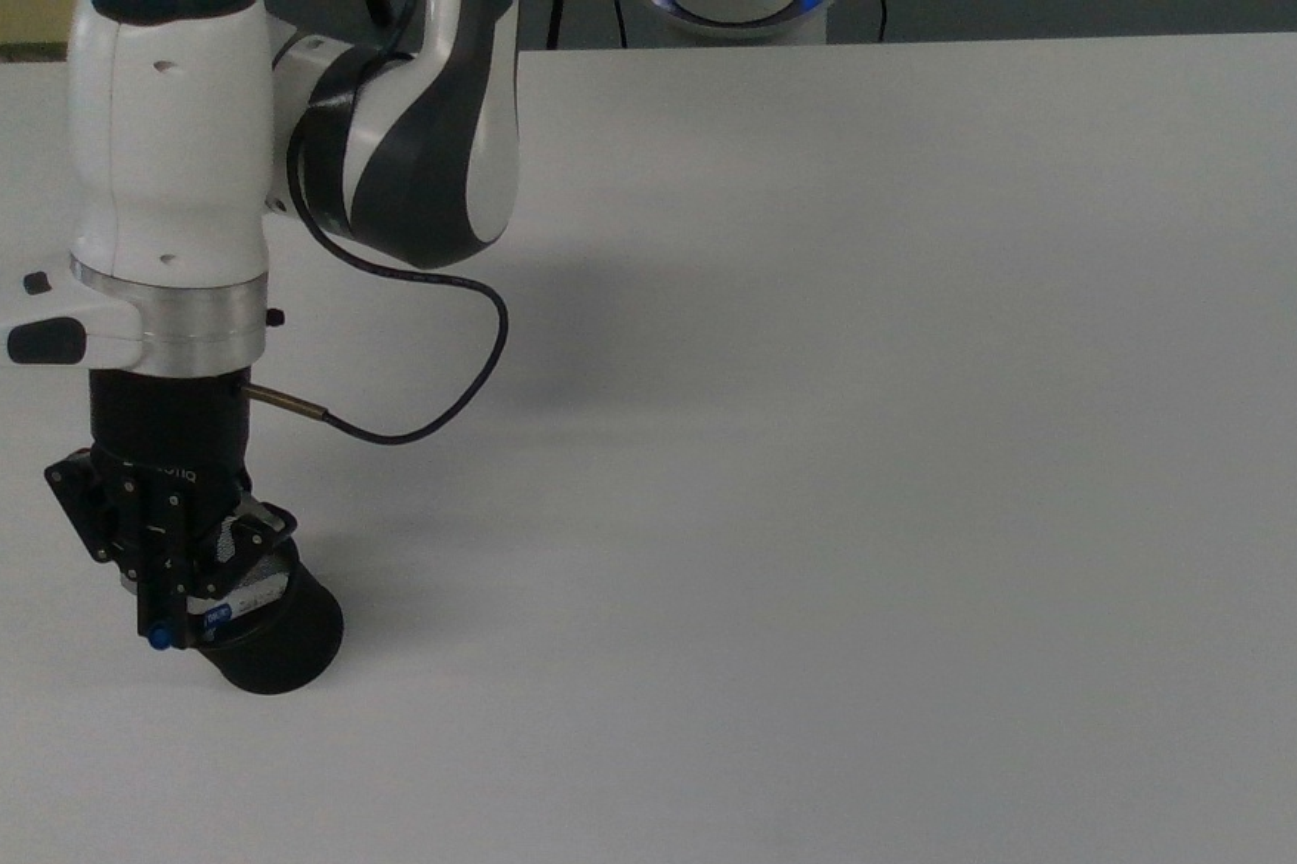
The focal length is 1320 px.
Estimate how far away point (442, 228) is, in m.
0.67
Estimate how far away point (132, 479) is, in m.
0.69
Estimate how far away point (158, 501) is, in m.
0.70
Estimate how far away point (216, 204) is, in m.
0.60
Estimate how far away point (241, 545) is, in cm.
70.0
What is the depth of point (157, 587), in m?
0.74
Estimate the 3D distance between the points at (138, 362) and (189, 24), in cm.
16.0
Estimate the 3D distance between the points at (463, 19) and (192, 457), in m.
0.26
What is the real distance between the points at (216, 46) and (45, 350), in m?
0.16
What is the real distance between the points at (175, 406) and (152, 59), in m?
0.17
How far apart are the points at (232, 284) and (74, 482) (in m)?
0.17
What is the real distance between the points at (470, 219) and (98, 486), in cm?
25.5
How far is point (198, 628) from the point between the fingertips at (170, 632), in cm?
2.6
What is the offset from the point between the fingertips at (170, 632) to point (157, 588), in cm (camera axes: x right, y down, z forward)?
0.0, -2.6, -1.5
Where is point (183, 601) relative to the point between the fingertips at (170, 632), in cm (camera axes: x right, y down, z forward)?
2.0, -1.9, -2.4
